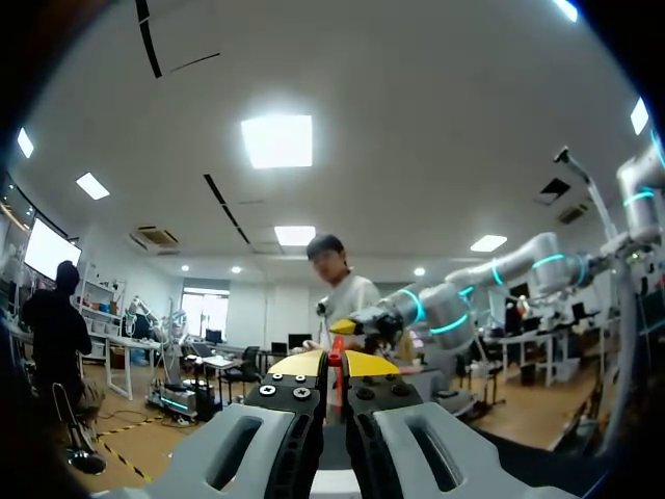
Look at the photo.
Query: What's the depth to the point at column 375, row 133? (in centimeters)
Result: 165.5 cm.
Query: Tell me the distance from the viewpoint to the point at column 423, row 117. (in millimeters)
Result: 1456 mm.
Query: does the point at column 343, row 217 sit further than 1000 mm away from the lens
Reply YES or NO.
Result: YES.
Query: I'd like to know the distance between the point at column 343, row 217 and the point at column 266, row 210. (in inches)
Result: 40.2 in.
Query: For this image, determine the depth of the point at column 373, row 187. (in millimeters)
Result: 2358 mm.
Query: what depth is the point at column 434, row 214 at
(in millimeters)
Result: 2875 mm.
